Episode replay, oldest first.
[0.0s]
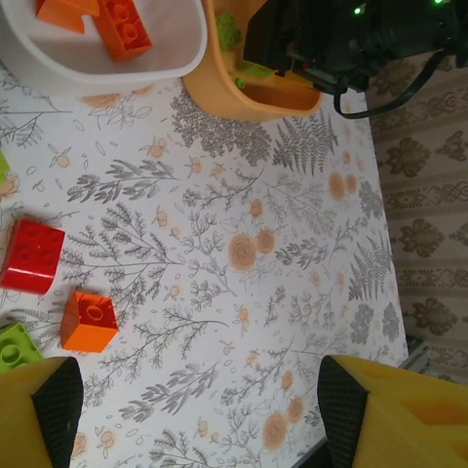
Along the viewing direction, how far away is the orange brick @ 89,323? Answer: Approximately 10.6 in.
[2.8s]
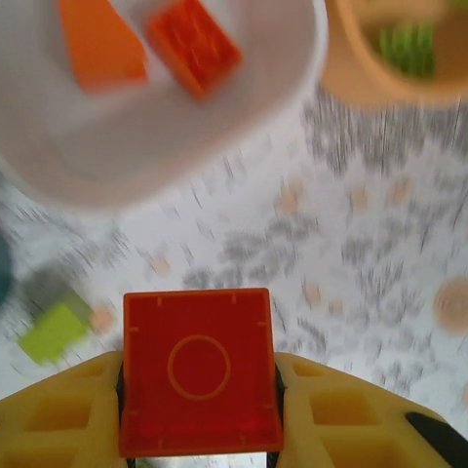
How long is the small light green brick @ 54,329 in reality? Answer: Approximately 1.6 in.
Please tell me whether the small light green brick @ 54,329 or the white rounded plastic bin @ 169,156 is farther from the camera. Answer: The white rounded plastic bin.
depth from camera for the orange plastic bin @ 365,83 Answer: Approximately 7.4 in.
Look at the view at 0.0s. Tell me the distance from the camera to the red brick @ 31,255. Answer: Approximately 10.1 in.
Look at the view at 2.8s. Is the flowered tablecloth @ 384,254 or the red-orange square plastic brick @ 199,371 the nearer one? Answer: The red-orange square plastic brick.
